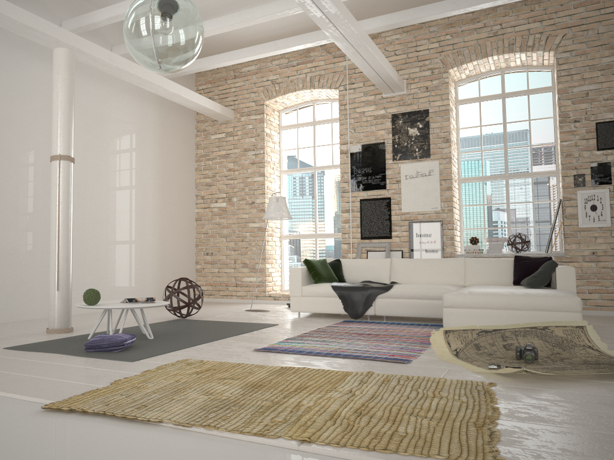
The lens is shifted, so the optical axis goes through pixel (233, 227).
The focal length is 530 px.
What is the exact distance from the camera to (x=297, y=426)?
2368mm

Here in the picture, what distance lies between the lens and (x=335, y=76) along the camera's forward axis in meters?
9.27

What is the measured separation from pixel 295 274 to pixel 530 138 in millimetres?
4460

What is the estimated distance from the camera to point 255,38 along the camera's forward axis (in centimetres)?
962

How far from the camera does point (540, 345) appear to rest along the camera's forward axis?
418 centimetres

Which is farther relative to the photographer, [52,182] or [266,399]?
[52,182]

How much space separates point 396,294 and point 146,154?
499 centimetres

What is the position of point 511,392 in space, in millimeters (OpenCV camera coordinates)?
(1553, 922, 2988)

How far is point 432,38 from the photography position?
850 centimetres

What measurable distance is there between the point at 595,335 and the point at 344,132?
5573 mm

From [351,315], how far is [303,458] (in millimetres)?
4846

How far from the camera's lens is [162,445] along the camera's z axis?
2204 mm

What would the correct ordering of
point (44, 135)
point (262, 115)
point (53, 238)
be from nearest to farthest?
point (53, 238) → point (44, 135) → point (262, 115)

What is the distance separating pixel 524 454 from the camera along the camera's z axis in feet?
6.63

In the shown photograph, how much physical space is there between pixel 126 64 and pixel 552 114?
21.3 ft

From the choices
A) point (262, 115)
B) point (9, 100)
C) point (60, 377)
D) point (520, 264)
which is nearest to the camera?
point (60, 377)

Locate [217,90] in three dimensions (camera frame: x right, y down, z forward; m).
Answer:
(-0.30, -2.68, 10.50)

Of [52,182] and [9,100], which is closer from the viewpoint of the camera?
[52,182]

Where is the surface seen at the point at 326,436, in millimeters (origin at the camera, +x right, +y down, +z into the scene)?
(388, 871, 2224)

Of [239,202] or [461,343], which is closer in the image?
[461,343]

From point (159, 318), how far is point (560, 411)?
5.27 metres

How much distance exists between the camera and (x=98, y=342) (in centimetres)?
438

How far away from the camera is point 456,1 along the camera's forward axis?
7.15 m
